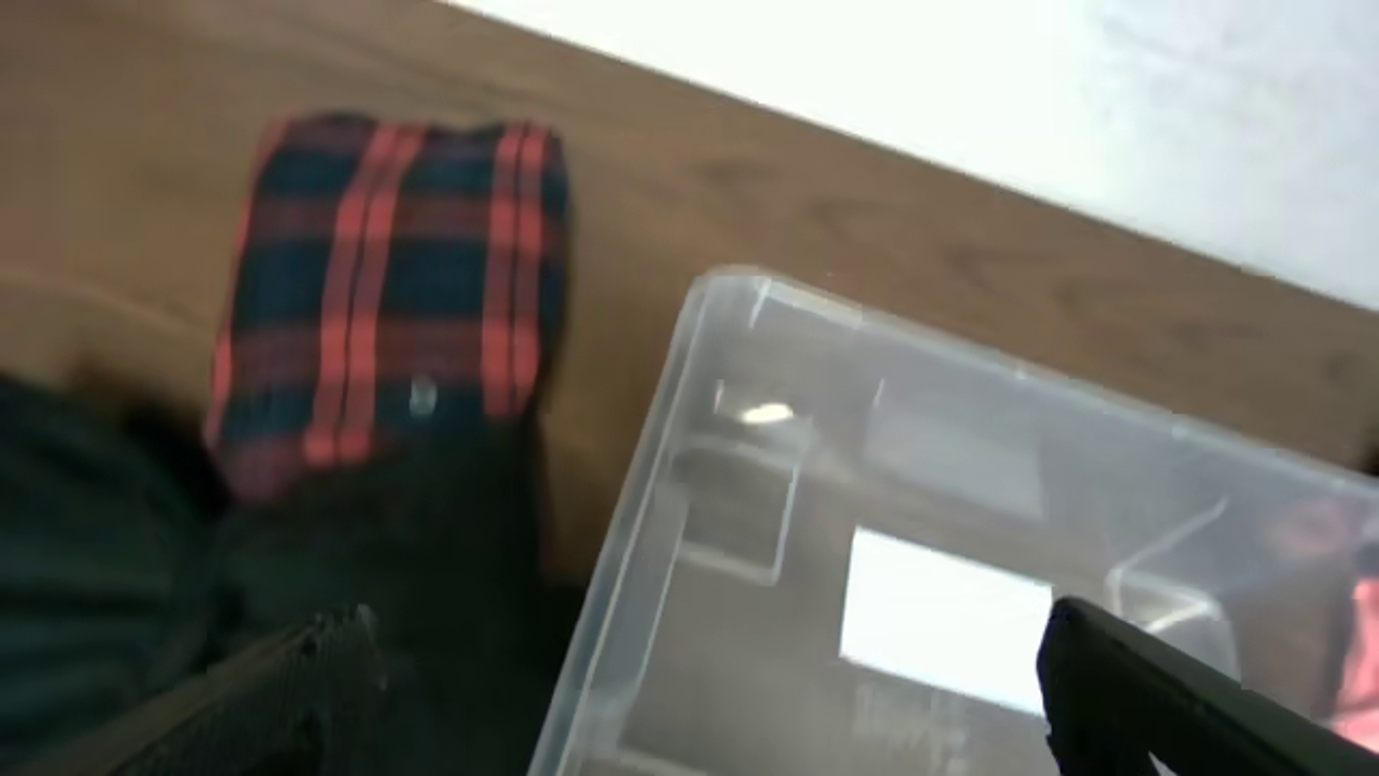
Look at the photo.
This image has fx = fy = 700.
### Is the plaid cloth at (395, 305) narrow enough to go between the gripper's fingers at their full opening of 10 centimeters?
nope

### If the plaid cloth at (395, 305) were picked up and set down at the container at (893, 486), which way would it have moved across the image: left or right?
right

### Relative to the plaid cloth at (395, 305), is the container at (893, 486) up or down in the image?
down

